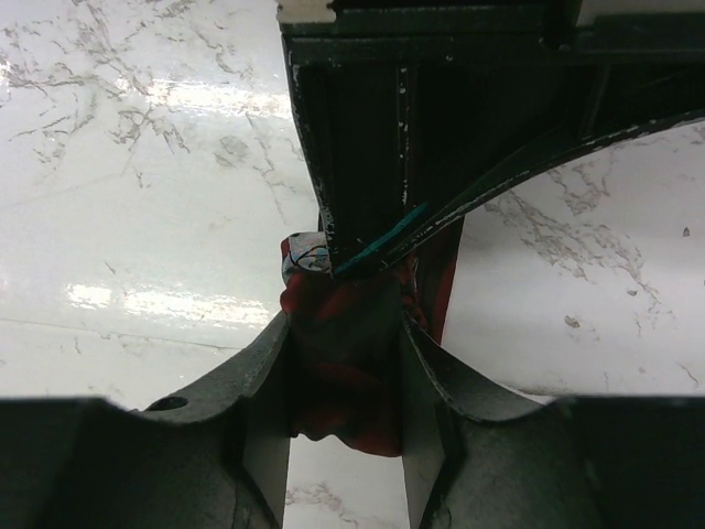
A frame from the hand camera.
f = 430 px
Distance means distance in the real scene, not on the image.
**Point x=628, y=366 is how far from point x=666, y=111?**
~135mm.

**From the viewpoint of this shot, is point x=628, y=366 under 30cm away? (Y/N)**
Y.

